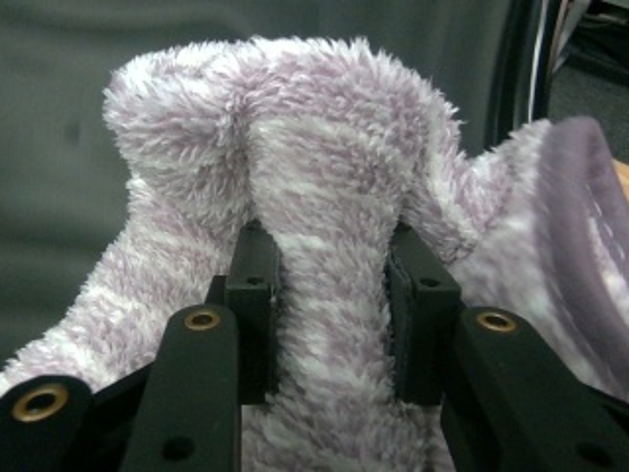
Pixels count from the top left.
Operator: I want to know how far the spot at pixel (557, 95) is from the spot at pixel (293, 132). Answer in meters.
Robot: approx 1.611 m
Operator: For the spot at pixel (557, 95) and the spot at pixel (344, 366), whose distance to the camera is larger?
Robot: I think the spot at pixel (557, 95).
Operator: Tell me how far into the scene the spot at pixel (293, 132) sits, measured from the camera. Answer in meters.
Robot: Roughly 0.088 m.
